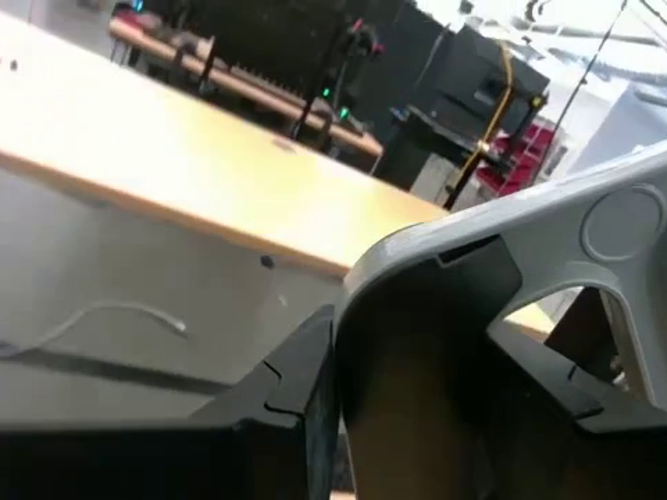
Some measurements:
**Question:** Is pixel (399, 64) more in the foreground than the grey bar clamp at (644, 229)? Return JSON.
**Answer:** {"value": false}

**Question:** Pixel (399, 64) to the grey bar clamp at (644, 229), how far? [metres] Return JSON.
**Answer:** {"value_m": 2.31}

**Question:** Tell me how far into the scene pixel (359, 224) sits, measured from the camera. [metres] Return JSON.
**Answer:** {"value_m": 0.98}

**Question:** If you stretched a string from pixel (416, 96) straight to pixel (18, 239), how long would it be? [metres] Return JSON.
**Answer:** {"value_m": 1.80}

